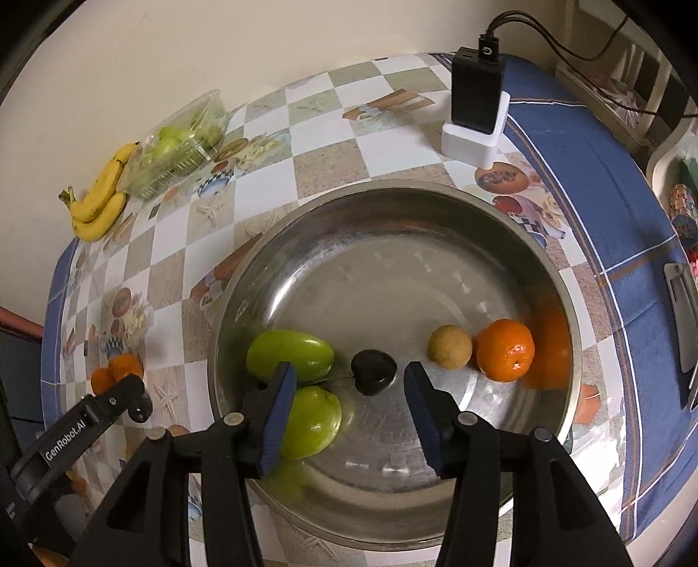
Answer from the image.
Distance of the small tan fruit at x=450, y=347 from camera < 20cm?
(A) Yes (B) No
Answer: (A)
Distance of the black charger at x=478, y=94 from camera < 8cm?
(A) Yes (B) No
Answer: (B)
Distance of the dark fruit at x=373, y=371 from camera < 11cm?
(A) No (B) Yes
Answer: (A)
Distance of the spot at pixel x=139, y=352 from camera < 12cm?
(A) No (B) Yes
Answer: (A)
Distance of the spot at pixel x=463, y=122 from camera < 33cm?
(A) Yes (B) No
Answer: (A)
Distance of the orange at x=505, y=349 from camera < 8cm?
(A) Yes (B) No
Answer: (B)
